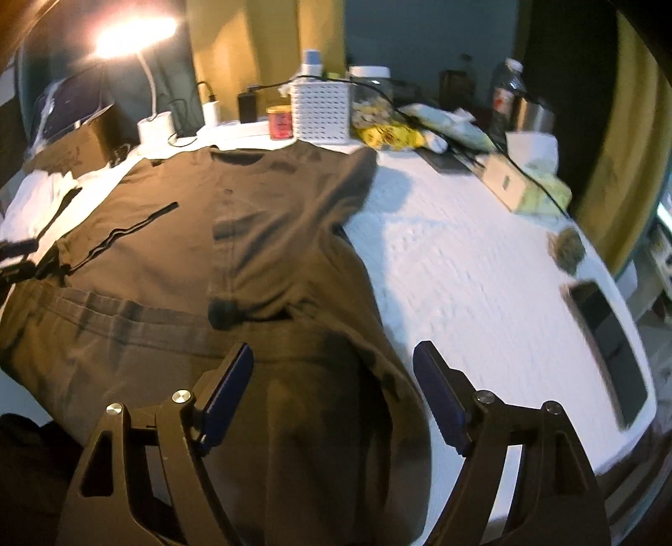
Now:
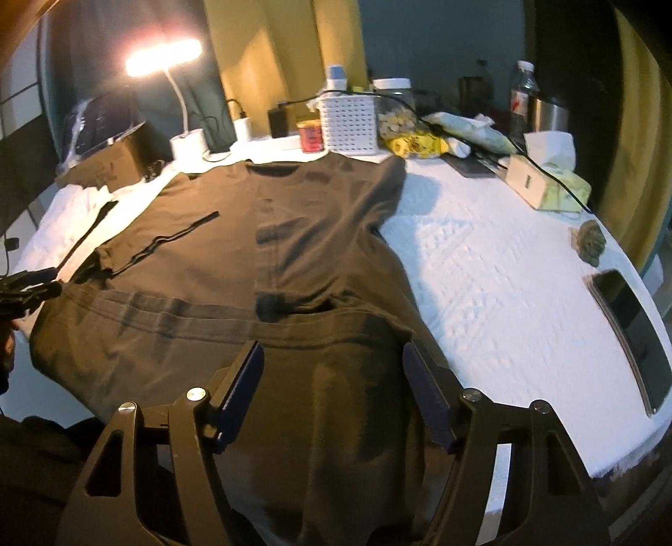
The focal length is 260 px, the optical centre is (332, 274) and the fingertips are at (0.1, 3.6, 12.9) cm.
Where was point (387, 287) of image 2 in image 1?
[348, 296]
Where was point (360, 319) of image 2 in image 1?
[316, 335]
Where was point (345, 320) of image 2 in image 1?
[300, 335]
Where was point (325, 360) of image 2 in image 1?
[279, 377]
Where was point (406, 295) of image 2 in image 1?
[369, 305]
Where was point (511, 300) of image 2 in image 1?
[483, 311]
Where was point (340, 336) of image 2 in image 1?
[296, 354]
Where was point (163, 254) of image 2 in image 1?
[120, 249]
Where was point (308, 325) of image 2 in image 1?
[262, 336]
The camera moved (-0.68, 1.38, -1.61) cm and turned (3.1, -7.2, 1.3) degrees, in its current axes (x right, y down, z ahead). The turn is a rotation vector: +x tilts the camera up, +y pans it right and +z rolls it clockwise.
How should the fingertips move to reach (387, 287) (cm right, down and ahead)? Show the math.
In image 1: (348, 296)
Lens distortion: small
Without the rotation = (348, 296) rotated by (-3.1, 7.2, -1.3) degrees = (382, 310)
Disparity in y = 310 - 287 = 23 px
Pixels from centre = 310 - 274 = 36 px
Depth = (focal length · move down - pixels from centre · move ahead) / disparity = (260 · 1.38 - 36 · (-1.61)) / 23 = (358.8 - (-57.96)) / 23 = 416.76 / 23 = 18.1 cm
Right of the camera = (x - centre x) · depth / focal length = (387 - 332) · 18.1 / 260 = 3.8 cm
Down from the camera = (y - centre y) · depth / focal length = (287 - 274) · 18.1 / 260 = 0.9 cm
Offset = (right, down, depth) - fingertips = (3.8, 0.9, 18.1) - (0.1, 3.6, 12.9) = (3.7, -2.7, 5.2) cm
If I closed now, would that point be between the fingertips? no
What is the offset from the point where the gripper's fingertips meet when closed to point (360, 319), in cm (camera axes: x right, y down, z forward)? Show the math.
In image 1: (316, 335)
Lens distortion: small
Without the rotation = (316, 335) rotated by (-3.1, 7.2, -1.3) degrees = (350, 350)
Disparity in y = 350 - 319 = 31 px
Pixels from centre = 350 - 274 = 76 px
Depth = (focal length · move down - pixels from centre · move ahead) / disparity = (260 · 1.38 - 76 · (-1.61)) / 31 = (358.8 - (-122.36)) / 31 = 481.16 / 31 = 15.5 cm
Right of the camera = (x - centre x) · depth / focal length = (360 - 332) · 15.5 / 260 = 1.7 cm
Down from the camera = (y - centre y) · depth / focal length = (319 - 274) · 15.5 / 260 = 2.7 cm
Offset = (right, down, depth) - fingertips = (1.7, 2.7, 15.5) - (0.1, 3.6, 12.9) = (1.6, -0.9, 2.6) cm
If I closed now, would that point be between the fingertips? no
